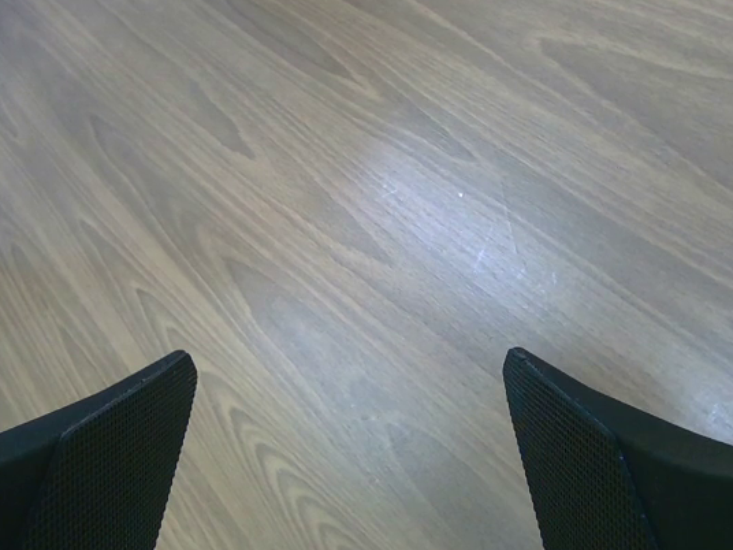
1. Out of the point at <540, 132> and the point at <365, 36>, which one is the farther away? Answer in JSON.
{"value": "point at <365, 36>"}
2. Let me know the depth of the point at <557, 222>. Use cm. Answer in JSON.
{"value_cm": 27.0}
3. For this image, determine the depth of the point at <116, 190>. Use cm. Answer in JSON.
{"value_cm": 42.9}
4. From where this photo was taken, how far away is the point at <178, 257>, in cm? Answer in JSON.
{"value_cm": 38.2}
5. Which one's further back, the point at <2, 75> or the point at <521, 145>? Answer in JSON.
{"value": "point at <2, 75>"}
6. Q: distance between the point at <521, 145> and the point at <116, 190>, in cm? Answer in JSON.
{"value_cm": 31.5}
7. Measure the straight-line distance from the point at <2, 75> to the point at <365, 36>. Use cm. Answer in JSON.
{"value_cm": 42.5}
